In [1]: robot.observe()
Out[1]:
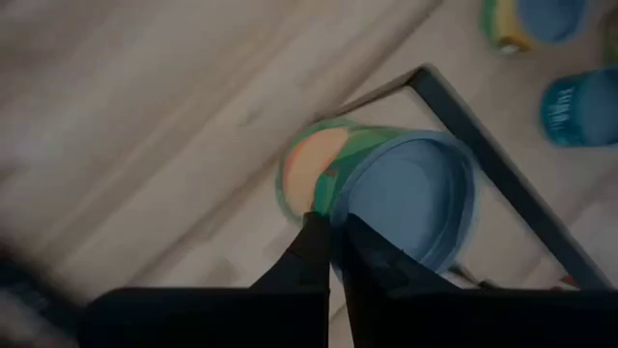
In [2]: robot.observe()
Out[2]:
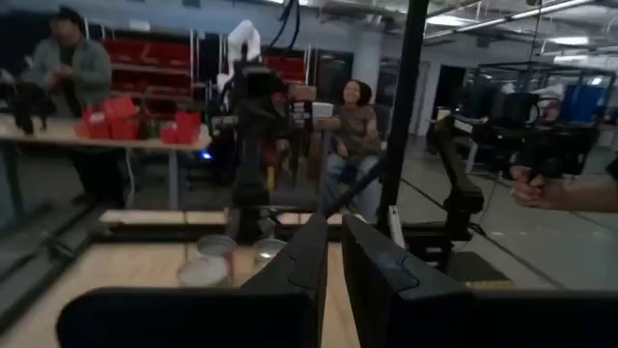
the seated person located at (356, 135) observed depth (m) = 2.721
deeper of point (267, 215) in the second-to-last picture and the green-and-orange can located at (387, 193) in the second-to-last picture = point (267, 215) in the second-to-last picture
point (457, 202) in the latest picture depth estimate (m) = 0.875
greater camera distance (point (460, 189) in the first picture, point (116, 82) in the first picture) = point (116, 82) in the first picture
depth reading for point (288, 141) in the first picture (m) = 0.275
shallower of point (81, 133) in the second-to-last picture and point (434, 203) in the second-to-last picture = point (434, 203) in the second-to-last picture
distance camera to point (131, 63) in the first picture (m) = 0.246
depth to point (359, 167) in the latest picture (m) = 2.786
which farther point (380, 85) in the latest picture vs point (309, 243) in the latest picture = point (380, 85) in the latest picture
